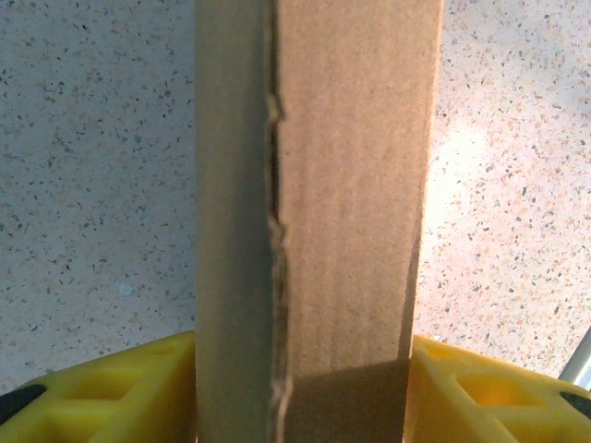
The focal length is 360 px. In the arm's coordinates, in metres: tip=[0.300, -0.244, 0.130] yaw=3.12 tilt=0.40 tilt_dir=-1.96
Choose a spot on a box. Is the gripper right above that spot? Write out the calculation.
Box: pixel (352, 185)
Going straight down, the gripper lands at: (300, 352)
Offset right in the picture ≈ 0.005 m
Offset up in the picture ≈ 0.044 m
Picture right, in the arm's axes = (cos(yaw), sin(yaw)) = (cos(3.12), sin(3.12)) = (-1.000, 0.022)
Picture up, in the arm's axes = (-sin(yaw), cos(yaw)) = (-0.022, -1.000)
Move = offset right * picture right + offset up * picture up = 0.005 * (-1.000, 0.022) + 0.044 * (-0.022, -1.000) = (-0.006, -0.044) m
New position = tip + move = (0.300, -0.244) + (-0.006, -0.044) = (0.294, -0.288) m
Length of the move = sqrt((-0.006)^2 + (-0.044)^2) = 0.044 m
Lined up (within 0.02 m)? 0.044 >= 0.02, so no
